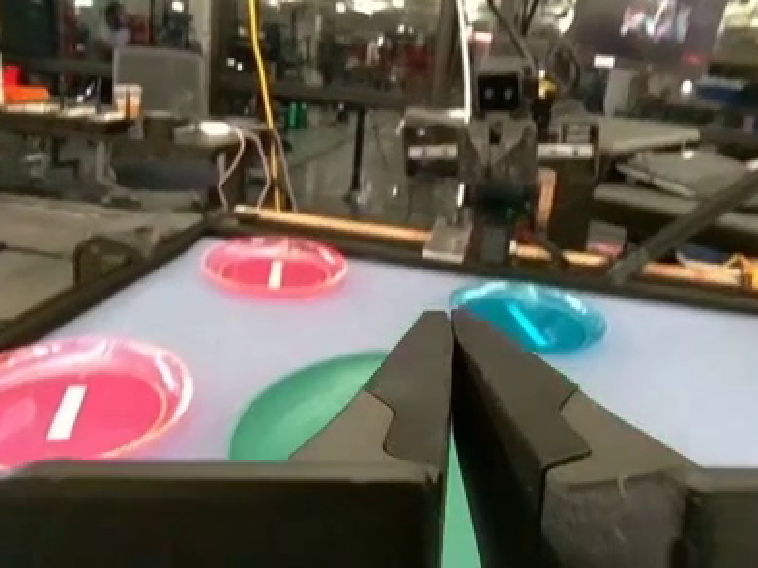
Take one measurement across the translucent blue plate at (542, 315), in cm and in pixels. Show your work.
Real size ≈ 14.9 cm
Edge pixels: (452, 301), (604, 332)
Apparent size = √((604 − 452)² + (332 − 301)²) = 155 px
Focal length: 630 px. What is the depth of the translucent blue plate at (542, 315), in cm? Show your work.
Depth = focal length × real size / apparent size = 630 × 14.9 / 155 = 60.6 cm
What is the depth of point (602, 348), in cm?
58.6
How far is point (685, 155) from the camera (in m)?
1.286
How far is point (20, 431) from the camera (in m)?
0.381
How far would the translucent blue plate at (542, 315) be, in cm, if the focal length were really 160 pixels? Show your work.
Depth = focal length × real size / apparent size = 160 × 14.9 / 155 = 15.4 cm
